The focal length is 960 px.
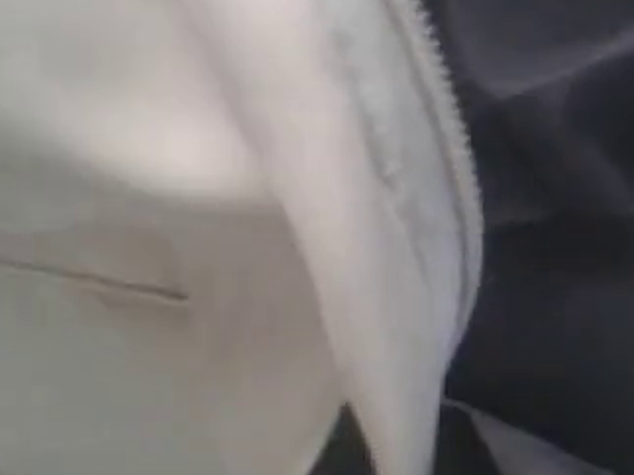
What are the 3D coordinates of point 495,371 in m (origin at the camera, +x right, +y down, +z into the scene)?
(0.044, 0.033, 0.237)

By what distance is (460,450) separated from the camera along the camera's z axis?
103 millimetres

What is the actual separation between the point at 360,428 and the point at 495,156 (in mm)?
147

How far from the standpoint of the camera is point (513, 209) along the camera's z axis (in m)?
0.241

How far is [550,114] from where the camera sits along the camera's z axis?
23.4cm

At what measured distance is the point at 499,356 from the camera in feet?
0.773

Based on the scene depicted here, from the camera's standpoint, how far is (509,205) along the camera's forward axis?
0.792 ft

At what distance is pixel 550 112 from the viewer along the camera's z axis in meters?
0.233

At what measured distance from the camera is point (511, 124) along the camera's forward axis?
23.8 cm

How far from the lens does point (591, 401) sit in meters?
0.224

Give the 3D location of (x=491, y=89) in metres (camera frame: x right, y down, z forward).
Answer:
(0.044, -0.037, 0.239)

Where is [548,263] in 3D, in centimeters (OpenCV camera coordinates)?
(5.7, 0.7, 23.4)

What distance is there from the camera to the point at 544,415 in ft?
0.756
